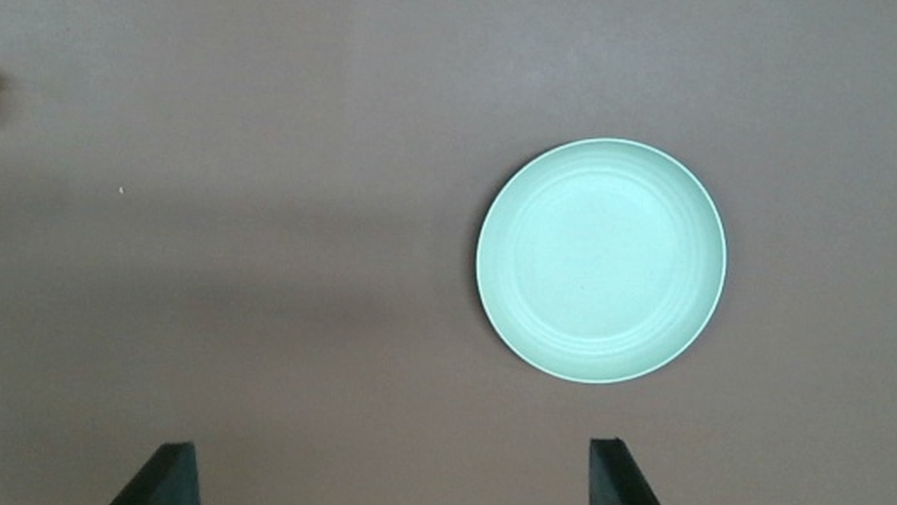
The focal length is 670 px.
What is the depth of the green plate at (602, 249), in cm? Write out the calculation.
Real size: about 22.7 cm
Edges: (477, 261), (724, 261)
Apparent size = 724 - 477 = 247 px
Distance = focal length * real size / apparent size = 670 * 22.7 / 247 = 61.6 cm
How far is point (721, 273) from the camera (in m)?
0.61
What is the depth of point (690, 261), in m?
0.62
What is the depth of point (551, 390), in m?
0.64
